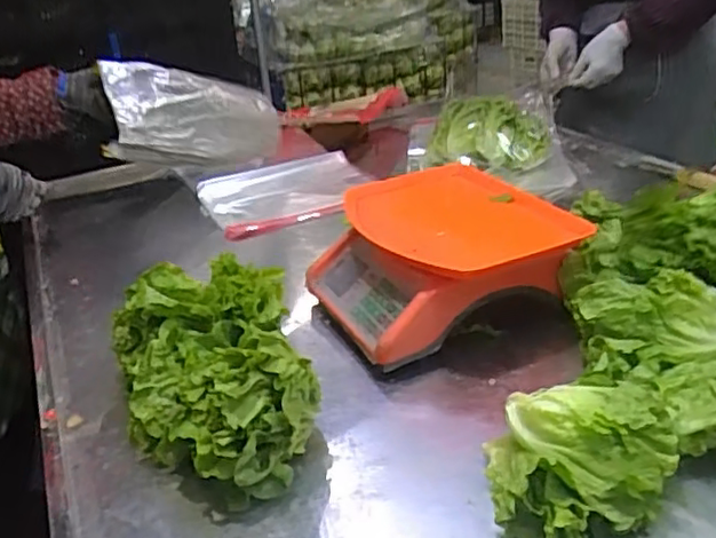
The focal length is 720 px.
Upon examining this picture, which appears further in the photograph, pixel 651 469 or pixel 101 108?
pixel 101 108

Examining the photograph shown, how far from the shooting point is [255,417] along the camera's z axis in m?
0.638

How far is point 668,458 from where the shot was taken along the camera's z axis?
0.586 m

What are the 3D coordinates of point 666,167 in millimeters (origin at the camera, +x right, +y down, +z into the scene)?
(590, -194, 1377)

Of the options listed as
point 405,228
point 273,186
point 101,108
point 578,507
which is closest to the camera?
point 578,507

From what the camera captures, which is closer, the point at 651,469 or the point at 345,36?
the point at 651,469

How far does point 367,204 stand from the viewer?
3.272ft

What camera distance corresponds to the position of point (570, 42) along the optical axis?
1.654 meters

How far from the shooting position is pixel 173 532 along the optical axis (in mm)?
638

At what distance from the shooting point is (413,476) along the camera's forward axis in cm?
69.1

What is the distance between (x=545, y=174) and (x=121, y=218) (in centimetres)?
82.5

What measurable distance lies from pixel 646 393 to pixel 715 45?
1.190 meters

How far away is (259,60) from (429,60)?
60.8cm

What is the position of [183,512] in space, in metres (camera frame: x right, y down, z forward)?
(-0.159, 0.221, 0.655)

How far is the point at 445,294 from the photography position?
812 millimetres

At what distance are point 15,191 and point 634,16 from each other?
4.087 feet

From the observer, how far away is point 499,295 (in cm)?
87.6

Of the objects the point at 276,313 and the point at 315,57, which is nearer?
the point at 276,313

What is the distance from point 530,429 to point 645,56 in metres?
1.207

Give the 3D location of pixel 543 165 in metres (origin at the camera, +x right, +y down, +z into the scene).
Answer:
(0.360, -0.200, 1.392)

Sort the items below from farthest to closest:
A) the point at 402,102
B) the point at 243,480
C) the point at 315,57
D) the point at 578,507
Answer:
the point at 315,57 → the point at 402,102 → the point at 243,480 → the point at 578,507

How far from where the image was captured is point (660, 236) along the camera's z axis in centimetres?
84.0

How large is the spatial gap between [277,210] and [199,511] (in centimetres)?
78.1
